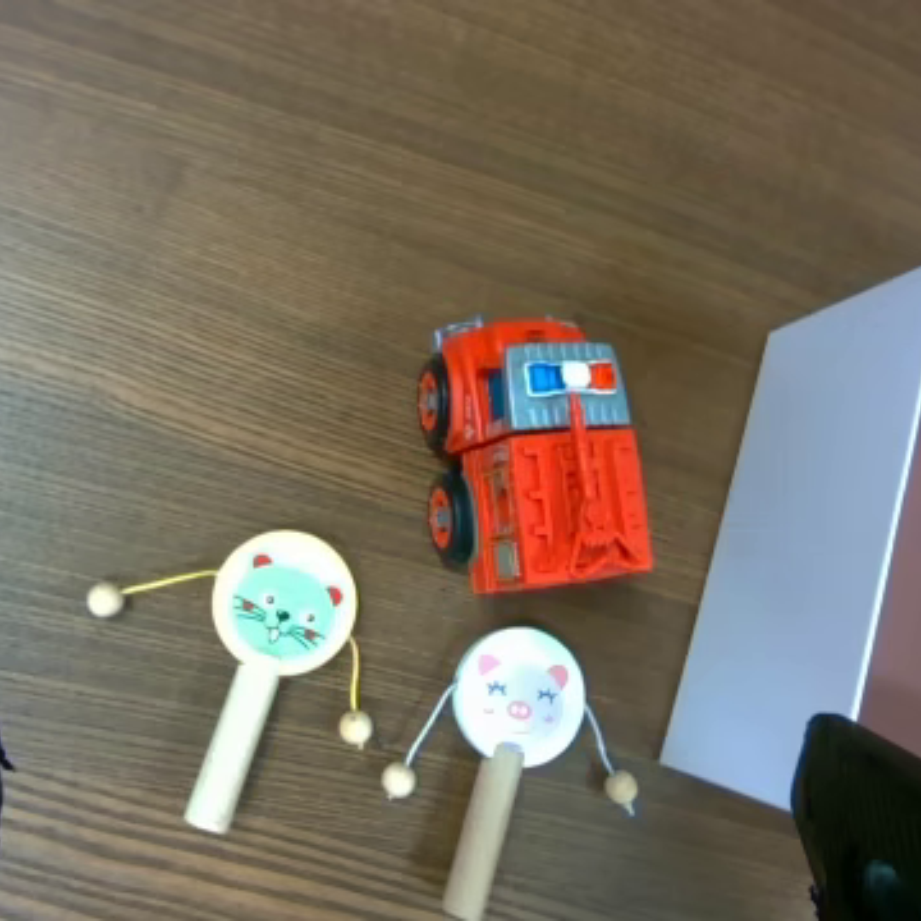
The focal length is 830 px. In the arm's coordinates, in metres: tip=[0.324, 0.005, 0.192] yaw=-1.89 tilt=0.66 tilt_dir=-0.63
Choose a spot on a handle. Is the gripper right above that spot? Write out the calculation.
Handle: at (211, 807)
Going straight down, the gripper lands at: (263, 654)
Gap right in the image ~ -0.016 m
Gap up in the image ~ -0.047 m
Image right, in the arm's axes = (cos(yaw), sin(yaw)) = (cos(-1.89), sin(-1.89)) = (-0.314, -0.949)
Image up, in the arm's axes = (-sin(yaw), cos(yaw)) = (0.949, -0.314)
Move = gap right * image right + gap up * image up = -0.016 * (-0.314, -0.949) + (-0.047) * (0.949, -0.314) = (-0.040, 0.030) m
New position = tip + move = (0.324, 0.005) + (-0.040, 0.030) = (0.284, 0.035) m
Length of the move = sqrt((-0.040)**2 + 0.030**2) = 0.050 m
Lined up (within 0.02 m)? 0.050 >= 0.02, so no
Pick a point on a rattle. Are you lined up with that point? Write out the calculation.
Rattle: at (518, 681)
Going straight down, the gripper lands at: (263, 654)
Gap right in the image ~ 0.093 m
Gap up in the image ~ -0.010 m
Image right, in the arm's axes = (cos(yaw), sin(yaw)) = (cos(-1.89), sin(-1.89)) = (-0.314, -0.949)
Image up, in the arm's axes = (-sin(yaw), cos(yaw)) = (0.949, -0.314)
Move = gap right * image right + gap up * image up = 0.093 * (-0.314, -0.949) + (-0.010) * (0.949, -0.314) = (-0.039, -0.085) m
New position = tip + move = (0.324, 0.005) + (-0.039, -0.085) = (0.285, -0.080) m
Length of the move = sqrt((-0.039)**2 + (-0.085)**2) = 0.094 m
Lined up (within 0.02 m)? 0.094 >= 0.02, so no
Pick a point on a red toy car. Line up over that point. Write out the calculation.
Red toy car: at (535, 515)
Going straight down, the gripper lands at: (263, 654)
Gap right in the image ~ 0.077 m
Gap up in the image ~ 0.044 m
Image right, in the arm's axes = (cos(yaw), sin(yaw)) = (cos(-1.89), sin(-1.89)) = (-0.314, -0.949)
Image up, in the arm's axes = (-sin(yaw), cos(yaw)) = (0.949, -0.314)
Move = gap right * image right + gap up * image up = 0.077 * (-0.314, -0.949) + 0.044 * (0.949, -0.314) = (0.018, -0.087) m
New position = tip + move = (0.324, 0.005) + (0.018, -0.087) = (0.342, -0.082) m
Length of the move = sqrt(0.018**2 + (-0.087)**2) = 0.089 m
Lined up before the move (within 0.02 m)? 0.089 >= 0.02, so no
